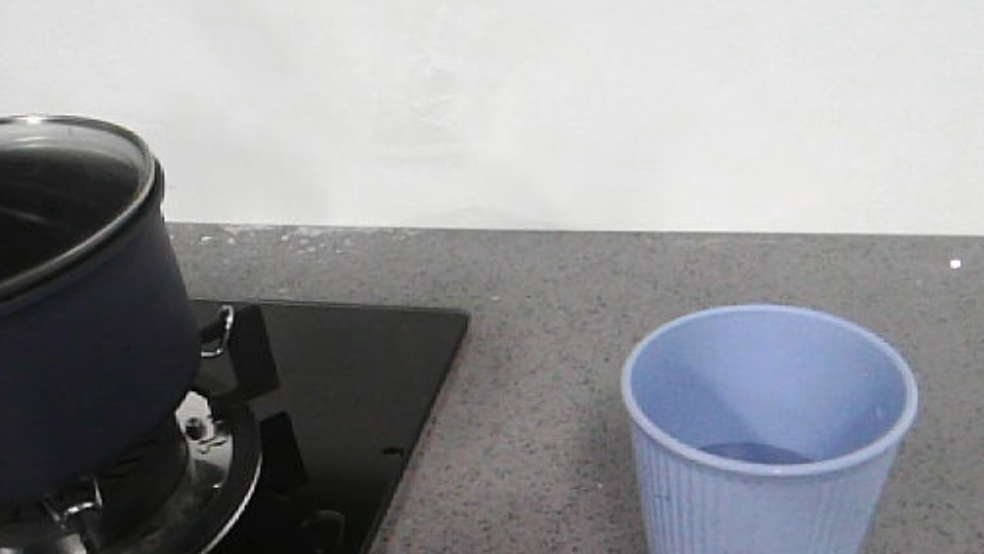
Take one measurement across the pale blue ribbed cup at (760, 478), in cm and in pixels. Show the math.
True size ~ 7.7 cm
Opposite edges: (633, 426), (869, 524)
Size in the image = sqrt((869 - 633)**2 + (524 - 426)**2) = 256 px
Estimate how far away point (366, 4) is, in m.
0.533
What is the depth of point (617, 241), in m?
0.572
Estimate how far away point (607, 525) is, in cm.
39.8
